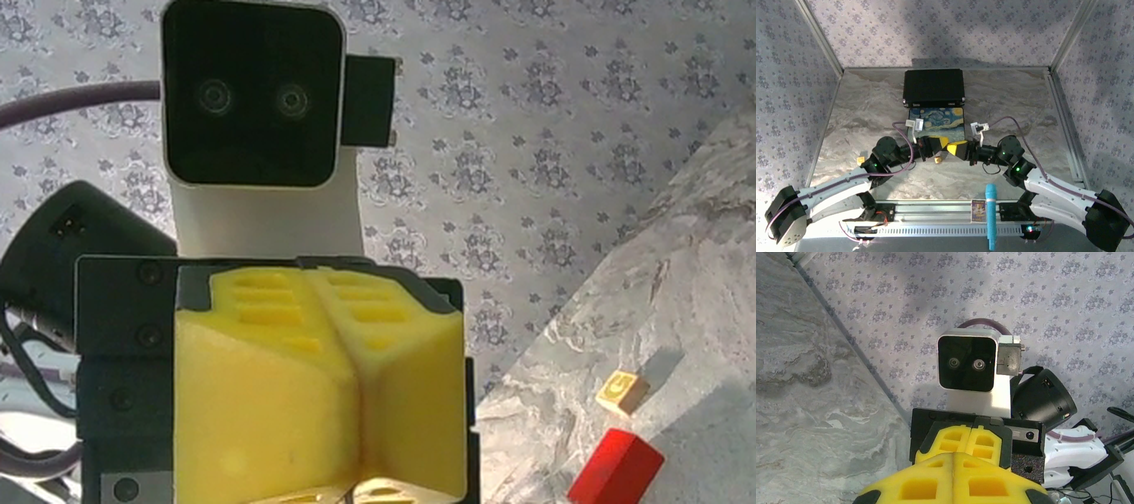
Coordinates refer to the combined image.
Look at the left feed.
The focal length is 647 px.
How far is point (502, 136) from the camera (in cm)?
68.4
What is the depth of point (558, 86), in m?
0.68
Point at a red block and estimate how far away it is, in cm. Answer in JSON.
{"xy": [616, 479], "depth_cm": 42.2}
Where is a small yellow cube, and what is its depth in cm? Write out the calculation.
Pixel: (624, 390)
Endpoints: (610, 410), (636, 374)
Apparent size = √((636 - 610)² + (410 - 374)²) = 44 px
Actual size ≈ 3.4 cm
Distance = focal length · actual size / apparent size = 647 · 3.4 / 44 = 50.0 cm
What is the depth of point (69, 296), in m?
0.22
